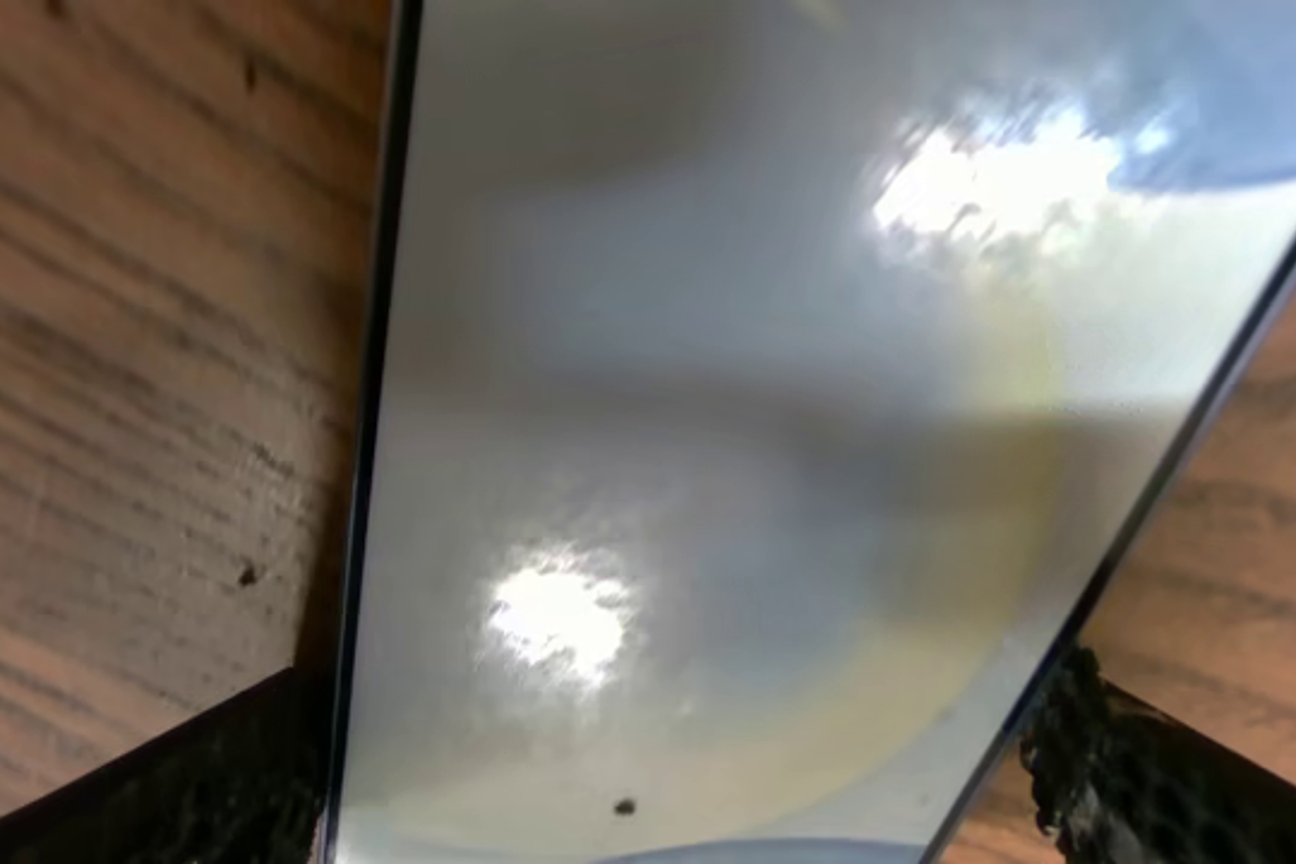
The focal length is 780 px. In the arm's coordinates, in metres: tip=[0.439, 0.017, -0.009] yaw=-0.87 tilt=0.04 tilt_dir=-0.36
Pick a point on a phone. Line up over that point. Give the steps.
Phone: pixel (836, 260)
Going straight down, the gripper lands at: (690, 699)
Gap right in the picture: about 0.014 m
Gap up in the picture: about 0.055 m
Picture right, in the arm's axes = (cos(yaw), sin(yaw)) = (cos(-0.87), sin(-0.87)) = (0.645, -0.764)
Picture up, in the arm's axes = (-sin(yaw), cos(yaw)) = (0.764, 0.645)
Move = gap right * picture right + gap up * picture up = 0.014 * (0.645, -0.764) + 0.055 * (0.764, 0.645) = (0.051, 0.025) m
New position = tip + move = (0.439, 0.017) + (0.051, 0.025) = (0.490, 0.042) m
Distance to move = sqrt(0.051^2 + 0.025^2) = 0.057 m
Lined up before moving (within 0.02 m)? 0.057 >= 0.02, so no
